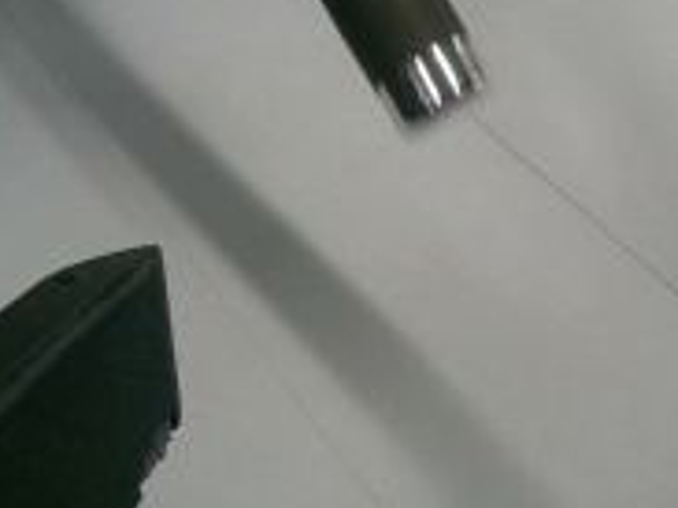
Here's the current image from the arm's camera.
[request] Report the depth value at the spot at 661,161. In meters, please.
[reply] In this image, the depth of the spot at 661,161 is roughly 0.223 meters.
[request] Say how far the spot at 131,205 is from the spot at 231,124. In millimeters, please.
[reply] The direct distance between the spot at 131,205 and the spot at 231,124 works out to 40 millimeters.
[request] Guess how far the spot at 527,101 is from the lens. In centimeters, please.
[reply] In camera coordinates, the spot at 527,101 has a depth of 24.5 centimeters.
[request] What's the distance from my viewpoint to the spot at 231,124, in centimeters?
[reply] The estimated depth of the spot at 231,124 from the camera is 26.4 centimeters.
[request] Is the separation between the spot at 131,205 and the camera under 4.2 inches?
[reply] no
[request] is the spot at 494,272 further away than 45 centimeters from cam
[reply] no
